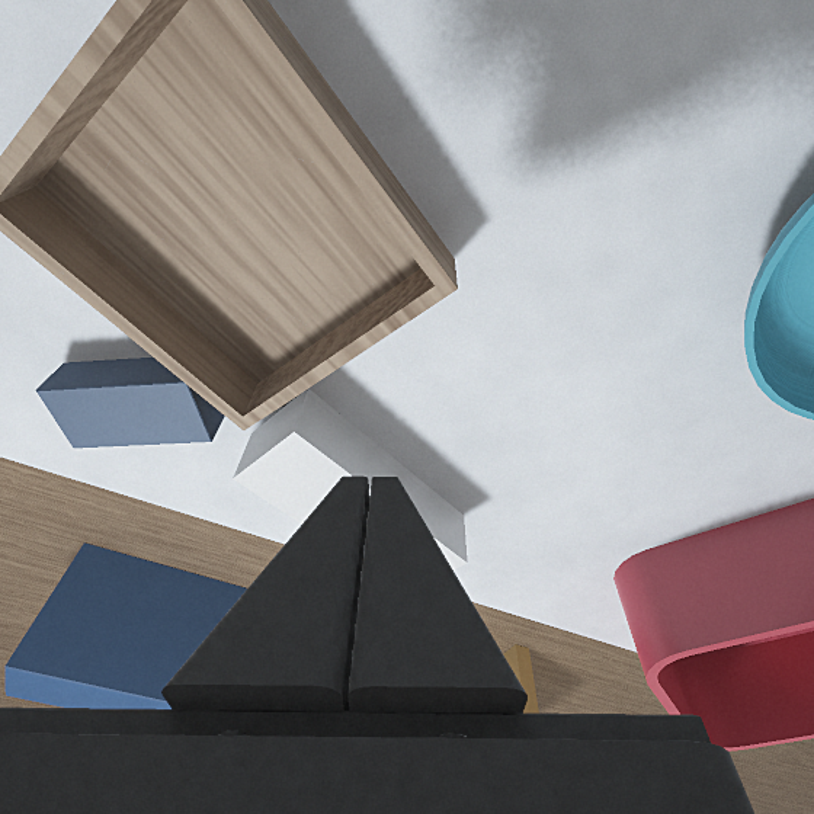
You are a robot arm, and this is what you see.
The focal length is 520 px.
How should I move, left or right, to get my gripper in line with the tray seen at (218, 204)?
Left.
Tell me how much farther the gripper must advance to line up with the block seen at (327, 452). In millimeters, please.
79 mm.
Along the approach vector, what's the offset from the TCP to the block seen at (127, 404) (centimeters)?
8.9 cm.
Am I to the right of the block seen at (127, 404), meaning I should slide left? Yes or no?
Yes.
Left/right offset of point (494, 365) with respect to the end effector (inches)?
Right 2.0 in.
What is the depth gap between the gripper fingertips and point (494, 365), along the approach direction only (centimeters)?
10.9 cm.
